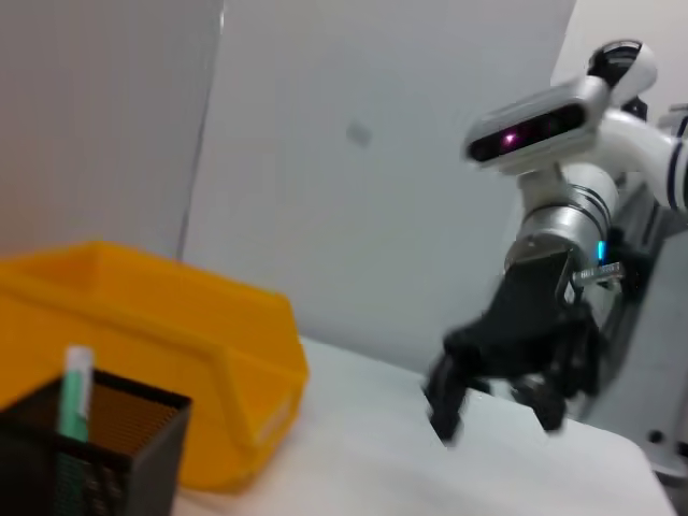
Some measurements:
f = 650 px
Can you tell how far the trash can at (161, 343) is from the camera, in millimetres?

446 mm

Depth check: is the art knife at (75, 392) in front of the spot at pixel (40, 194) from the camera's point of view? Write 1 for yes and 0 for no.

1

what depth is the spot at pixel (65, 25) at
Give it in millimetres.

533 mm

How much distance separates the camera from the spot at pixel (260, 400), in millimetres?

565 mm

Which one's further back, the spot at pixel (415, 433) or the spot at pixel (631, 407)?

The spot at pixel (631, 407)

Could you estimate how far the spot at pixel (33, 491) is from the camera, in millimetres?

314 mm

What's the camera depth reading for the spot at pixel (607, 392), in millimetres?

1989 mm

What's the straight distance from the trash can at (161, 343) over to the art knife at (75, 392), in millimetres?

92 mm

